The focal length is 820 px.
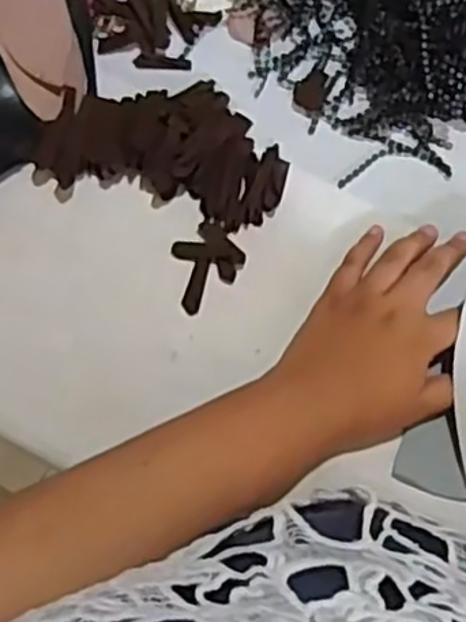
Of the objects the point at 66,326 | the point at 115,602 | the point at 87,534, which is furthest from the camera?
the point at 66,326

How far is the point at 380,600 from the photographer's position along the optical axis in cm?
27.2

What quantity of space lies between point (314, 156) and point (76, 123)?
0.151 metres

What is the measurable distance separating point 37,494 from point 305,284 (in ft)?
0.643

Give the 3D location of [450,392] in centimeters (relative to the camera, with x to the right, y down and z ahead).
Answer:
(12.4, 4.5, 46.5)

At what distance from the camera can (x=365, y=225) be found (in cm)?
50.2

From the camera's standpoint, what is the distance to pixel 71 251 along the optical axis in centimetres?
51.4

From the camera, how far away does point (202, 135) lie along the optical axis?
0.501m

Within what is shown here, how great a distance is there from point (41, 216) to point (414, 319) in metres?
0.236

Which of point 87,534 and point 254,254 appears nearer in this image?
point 87,534

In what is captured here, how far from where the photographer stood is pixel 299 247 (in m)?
0.501

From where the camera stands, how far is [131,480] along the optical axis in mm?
391

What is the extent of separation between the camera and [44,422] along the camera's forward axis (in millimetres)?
483

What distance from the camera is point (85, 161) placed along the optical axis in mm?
509

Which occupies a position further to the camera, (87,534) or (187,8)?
(187,8)

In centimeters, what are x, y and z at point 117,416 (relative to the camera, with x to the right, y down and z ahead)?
(-6.4, 5.8, 48.2)

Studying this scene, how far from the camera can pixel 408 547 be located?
0.327 metres

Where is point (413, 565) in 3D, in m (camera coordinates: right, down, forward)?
(0.068, 0.093, 0.312)

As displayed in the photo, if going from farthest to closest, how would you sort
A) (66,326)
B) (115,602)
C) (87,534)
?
1. (66,326)
2. (87,534)
3. (115,602)

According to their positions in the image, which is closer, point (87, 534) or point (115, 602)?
point (115, 602)

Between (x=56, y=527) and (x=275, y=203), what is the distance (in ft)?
0.764

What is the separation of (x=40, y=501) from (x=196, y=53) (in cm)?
30.0

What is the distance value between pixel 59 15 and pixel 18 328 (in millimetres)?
203
